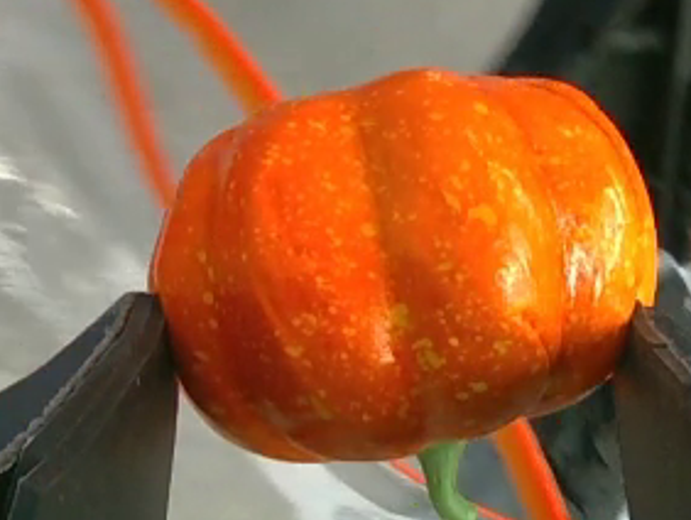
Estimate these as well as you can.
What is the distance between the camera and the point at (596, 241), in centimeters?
12.3 cm
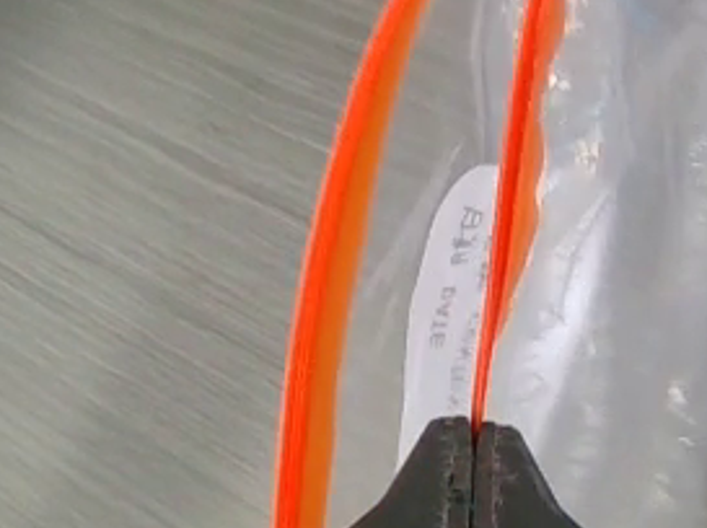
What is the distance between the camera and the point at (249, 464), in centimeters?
46.2 cm
